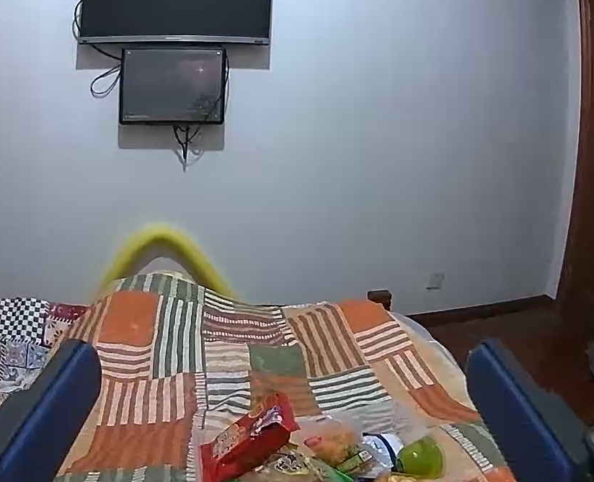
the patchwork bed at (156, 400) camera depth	27.4 inches
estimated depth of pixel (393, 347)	33.9 inches
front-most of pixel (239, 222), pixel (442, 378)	Pixel (442, 378)
